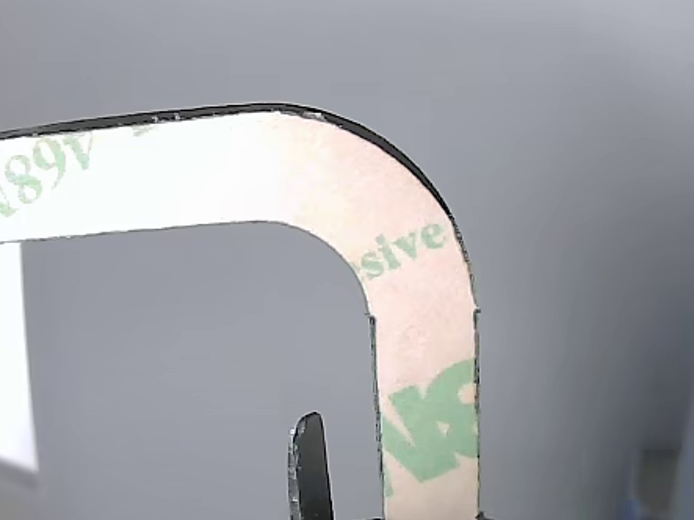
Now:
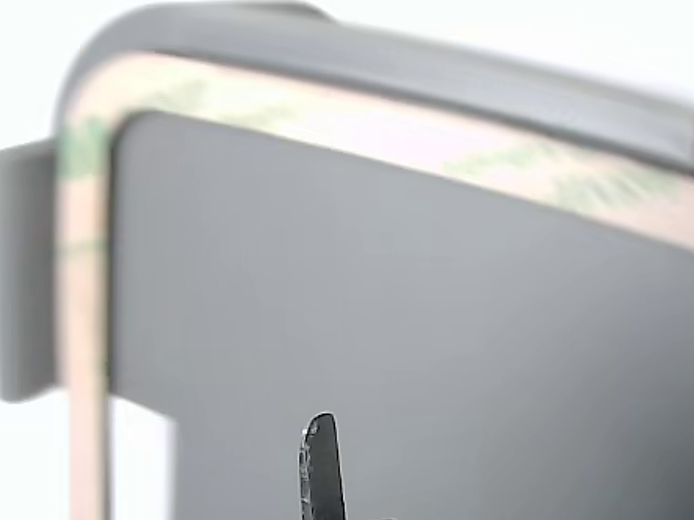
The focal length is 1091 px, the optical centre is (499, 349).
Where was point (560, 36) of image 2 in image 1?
out of view
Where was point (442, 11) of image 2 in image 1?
out of view
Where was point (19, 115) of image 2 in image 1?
out of view
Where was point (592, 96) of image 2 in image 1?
out of view
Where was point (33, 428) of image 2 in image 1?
out of view
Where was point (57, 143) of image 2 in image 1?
out of view
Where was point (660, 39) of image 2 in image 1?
out of view
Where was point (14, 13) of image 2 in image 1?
out of view
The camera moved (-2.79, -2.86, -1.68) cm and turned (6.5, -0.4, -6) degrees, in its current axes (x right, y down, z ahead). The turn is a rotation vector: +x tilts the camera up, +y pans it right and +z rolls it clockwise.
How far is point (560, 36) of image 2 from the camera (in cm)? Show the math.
In image 1: out of view, so can't triangulate
Depth by eye ~ 22.5 cm
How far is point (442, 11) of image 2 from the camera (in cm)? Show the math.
In image 1: out of view, so can't triangulate
Depth by eye ~ 22.9 cm
